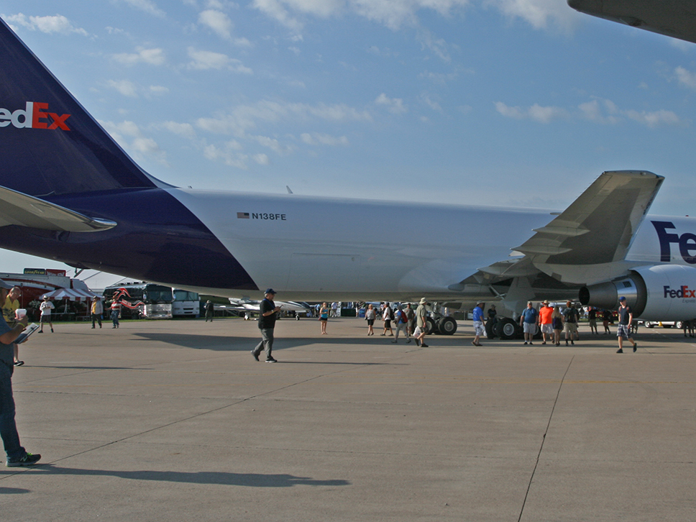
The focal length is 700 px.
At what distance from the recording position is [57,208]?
16.3 m

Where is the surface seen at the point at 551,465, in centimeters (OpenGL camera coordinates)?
(152, -151, -517)

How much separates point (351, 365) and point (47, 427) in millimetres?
6612

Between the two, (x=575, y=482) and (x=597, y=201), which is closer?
(x=575, y=482)

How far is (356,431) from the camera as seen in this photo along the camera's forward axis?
6622mm

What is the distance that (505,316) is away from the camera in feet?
70.9

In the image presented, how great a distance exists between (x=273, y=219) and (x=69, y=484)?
14899mm

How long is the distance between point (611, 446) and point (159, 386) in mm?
6375

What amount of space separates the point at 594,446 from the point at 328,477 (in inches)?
92.4

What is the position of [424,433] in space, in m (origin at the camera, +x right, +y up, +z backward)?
(0.71, -1.57, -6.47)

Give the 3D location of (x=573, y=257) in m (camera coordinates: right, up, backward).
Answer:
(6.28, 0.10, -18.97)

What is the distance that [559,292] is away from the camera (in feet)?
68.7

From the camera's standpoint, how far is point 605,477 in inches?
189

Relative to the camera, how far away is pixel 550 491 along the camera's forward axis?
4476 mm

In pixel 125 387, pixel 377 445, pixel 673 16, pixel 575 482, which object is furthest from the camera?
pixel 125 387

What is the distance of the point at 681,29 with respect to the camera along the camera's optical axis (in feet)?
12.7

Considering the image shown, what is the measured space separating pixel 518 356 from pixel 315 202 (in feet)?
26.4

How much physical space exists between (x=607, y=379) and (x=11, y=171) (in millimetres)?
15021

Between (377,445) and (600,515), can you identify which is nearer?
(600,515)

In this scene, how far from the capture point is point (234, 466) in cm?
529

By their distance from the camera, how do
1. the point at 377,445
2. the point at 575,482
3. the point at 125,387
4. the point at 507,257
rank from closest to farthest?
the point at 575,482
the point at 377,445
the point at 125,387
the point at 507,257

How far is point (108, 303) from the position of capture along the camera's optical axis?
5440 cm

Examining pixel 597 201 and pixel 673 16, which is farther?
pixel 597 201
